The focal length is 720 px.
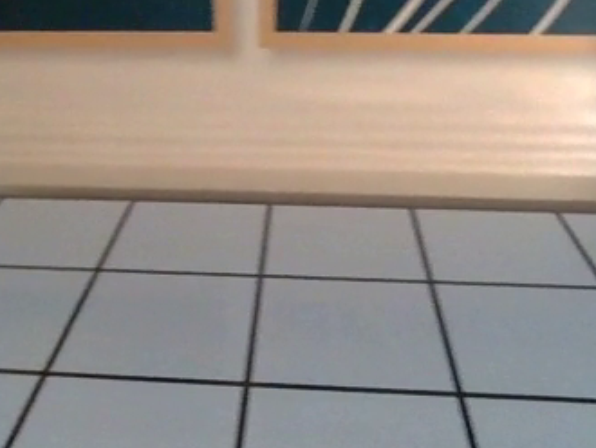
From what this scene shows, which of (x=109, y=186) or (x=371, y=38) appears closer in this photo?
(x=371, y=38)

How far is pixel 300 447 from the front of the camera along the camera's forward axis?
30.1 centimetres

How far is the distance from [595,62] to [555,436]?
290 mm

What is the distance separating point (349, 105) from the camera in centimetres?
51.8

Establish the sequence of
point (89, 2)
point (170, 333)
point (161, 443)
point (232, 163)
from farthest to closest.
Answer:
point (232, 163)
point (89, 2)
point (170, 333)
point (161, 443)

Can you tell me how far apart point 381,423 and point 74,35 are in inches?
13.73

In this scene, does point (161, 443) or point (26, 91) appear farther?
point (26, 91)

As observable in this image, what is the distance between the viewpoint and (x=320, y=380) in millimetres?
341

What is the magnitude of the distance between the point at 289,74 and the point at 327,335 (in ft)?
0.699

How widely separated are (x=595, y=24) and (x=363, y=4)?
15.2 cm

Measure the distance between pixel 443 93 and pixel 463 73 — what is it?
0.060 feet

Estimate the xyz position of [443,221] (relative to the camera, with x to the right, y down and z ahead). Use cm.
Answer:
(9.7, -0.1, 49.5)

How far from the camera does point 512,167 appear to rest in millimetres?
533

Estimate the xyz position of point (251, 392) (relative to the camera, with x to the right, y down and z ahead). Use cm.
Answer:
(-2.2, 7.9, 33.1)

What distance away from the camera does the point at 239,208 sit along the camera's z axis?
50.5cm

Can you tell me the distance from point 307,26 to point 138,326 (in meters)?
0.243

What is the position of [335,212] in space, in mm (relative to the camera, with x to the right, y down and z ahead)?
(25, -8, 501)

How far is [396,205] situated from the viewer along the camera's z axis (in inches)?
20.89

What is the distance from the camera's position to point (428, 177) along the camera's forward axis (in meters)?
0.537

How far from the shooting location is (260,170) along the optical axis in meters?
0.539

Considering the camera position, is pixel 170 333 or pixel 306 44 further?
pixel 306 44

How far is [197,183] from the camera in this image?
1.783ft

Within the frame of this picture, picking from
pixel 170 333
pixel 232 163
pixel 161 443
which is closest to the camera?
pixel 161 443
